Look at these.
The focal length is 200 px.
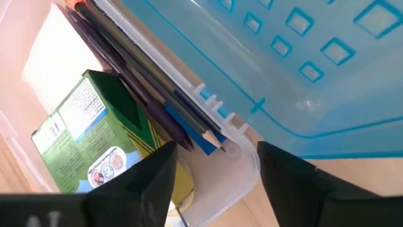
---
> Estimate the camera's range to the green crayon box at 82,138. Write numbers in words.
five inches
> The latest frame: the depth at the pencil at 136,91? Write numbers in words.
five inches
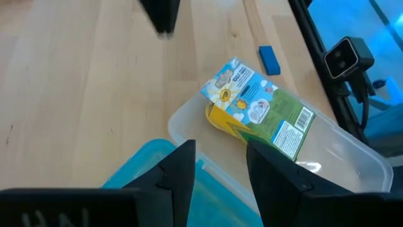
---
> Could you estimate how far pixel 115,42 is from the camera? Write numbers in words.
eleven inches
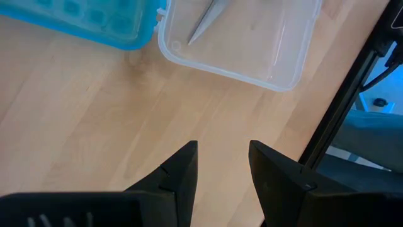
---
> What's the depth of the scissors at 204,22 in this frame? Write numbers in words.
eight inches
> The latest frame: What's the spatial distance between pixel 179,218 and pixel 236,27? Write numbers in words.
seven inches
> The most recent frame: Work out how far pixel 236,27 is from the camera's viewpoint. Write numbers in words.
eight inches
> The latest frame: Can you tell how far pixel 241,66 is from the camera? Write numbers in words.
eight inches
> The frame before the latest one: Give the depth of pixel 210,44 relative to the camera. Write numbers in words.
twelve inches
